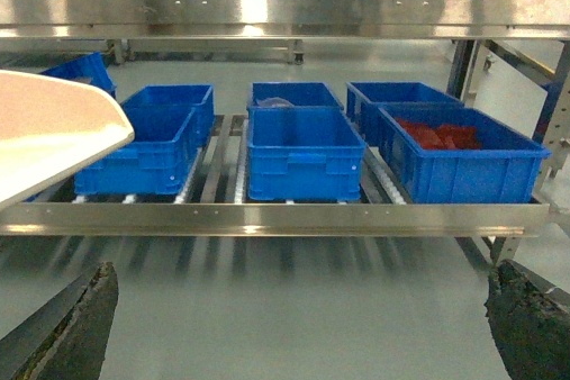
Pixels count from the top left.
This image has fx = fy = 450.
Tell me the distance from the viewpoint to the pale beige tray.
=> 0.303 metres
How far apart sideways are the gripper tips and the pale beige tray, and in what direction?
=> 0.172 metres left
